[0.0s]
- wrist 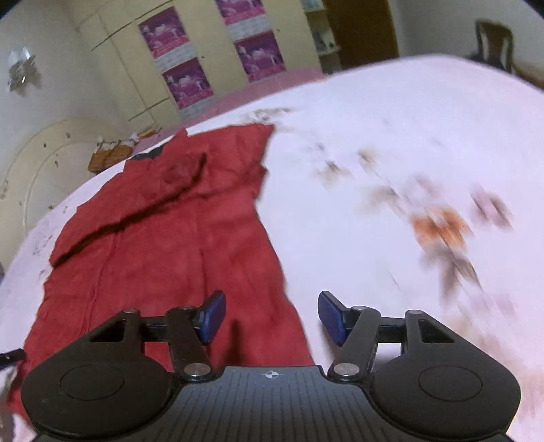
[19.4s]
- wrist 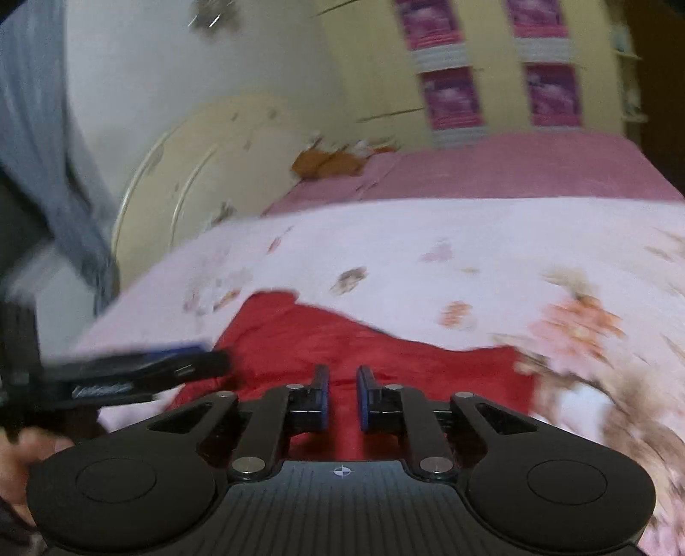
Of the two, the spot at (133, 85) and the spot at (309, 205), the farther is the spot at (309, 205).
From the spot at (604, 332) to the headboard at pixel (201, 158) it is 140 cm.
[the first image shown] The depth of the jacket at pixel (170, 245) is 29 cm.
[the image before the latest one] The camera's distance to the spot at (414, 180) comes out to 26 cm.
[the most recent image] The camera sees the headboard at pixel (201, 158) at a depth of 116 cm.
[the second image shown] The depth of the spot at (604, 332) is 21 cm.
